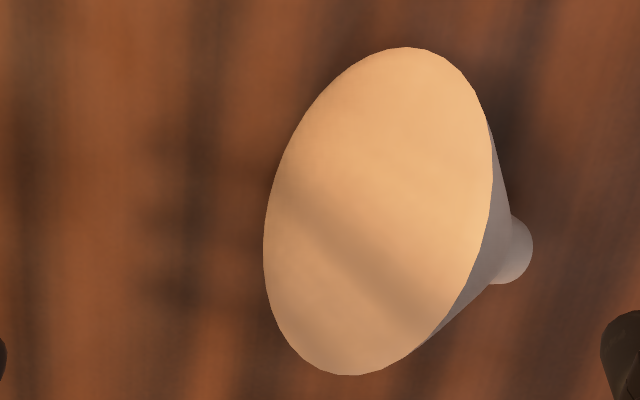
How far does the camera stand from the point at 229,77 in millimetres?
166

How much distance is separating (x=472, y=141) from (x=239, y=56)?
2.94 inches

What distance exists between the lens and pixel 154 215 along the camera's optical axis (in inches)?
7.15

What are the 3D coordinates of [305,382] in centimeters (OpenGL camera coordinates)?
(-0.5, -6.2, -20.6)

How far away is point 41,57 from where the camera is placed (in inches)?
6.44

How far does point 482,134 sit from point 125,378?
150 mm

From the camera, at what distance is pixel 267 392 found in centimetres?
20.7

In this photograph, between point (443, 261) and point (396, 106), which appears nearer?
point (443, 261)

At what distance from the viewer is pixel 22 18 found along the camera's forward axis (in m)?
0.16

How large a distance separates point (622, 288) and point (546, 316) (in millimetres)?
25

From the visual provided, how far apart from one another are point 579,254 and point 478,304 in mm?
35

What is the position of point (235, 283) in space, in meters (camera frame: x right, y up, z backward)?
(-0.027, -0.026, -0.191)

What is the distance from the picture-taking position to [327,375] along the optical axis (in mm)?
205

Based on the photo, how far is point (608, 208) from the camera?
0.18 metres

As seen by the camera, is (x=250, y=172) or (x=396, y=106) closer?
(x=396, y=106)

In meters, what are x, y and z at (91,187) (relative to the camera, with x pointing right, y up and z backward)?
(-0.067, 0.004, -0.178)

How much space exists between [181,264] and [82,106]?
5.5 cm

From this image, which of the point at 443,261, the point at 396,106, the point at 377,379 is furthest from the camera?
the point at 377,379

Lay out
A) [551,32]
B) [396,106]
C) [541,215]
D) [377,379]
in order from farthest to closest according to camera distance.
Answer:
[377,379] → [541,215] → [551,32] → [396,106]

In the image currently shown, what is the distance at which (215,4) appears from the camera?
159mm

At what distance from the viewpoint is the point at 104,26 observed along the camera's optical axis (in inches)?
6.33

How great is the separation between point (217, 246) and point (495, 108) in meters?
0.09

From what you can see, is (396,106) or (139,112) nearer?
(396,106)
